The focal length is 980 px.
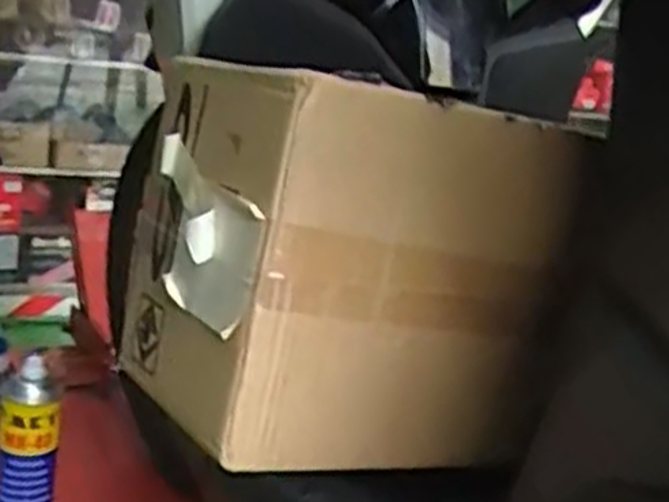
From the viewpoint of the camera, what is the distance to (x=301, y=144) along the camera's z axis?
1.642ft

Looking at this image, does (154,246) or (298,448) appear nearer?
(298,448)

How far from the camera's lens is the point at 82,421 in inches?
49.77

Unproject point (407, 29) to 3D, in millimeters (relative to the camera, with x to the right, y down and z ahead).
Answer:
(60, -183, 809)

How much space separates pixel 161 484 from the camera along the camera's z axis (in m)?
1.192

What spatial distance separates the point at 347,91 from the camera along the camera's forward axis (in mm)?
510

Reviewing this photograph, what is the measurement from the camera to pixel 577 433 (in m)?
0.472

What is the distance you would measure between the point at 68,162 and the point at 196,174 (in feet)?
4.911

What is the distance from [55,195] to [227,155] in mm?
1619

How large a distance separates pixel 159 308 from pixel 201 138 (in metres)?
0.107

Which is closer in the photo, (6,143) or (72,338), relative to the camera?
(72,338)

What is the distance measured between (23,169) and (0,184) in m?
0.056

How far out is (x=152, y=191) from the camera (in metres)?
0.638

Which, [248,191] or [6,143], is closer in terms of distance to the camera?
[248,191]

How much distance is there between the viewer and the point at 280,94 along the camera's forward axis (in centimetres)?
50.2

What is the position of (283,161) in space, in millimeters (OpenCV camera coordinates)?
(-26, -46, 499)

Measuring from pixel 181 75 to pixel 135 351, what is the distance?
0.585 ft

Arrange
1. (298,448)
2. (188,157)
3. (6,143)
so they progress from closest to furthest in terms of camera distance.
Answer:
(298,448) < (188,157) < (6,143)

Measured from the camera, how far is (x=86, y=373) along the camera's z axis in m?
1.424

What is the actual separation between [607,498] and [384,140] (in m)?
0.211

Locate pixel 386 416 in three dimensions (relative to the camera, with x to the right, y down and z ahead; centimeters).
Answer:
(2.9, 9.3, 56.1)

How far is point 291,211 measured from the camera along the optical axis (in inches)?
19.90

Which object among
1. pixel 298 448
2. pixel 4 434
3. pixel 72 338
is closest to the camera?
pixel 298 448
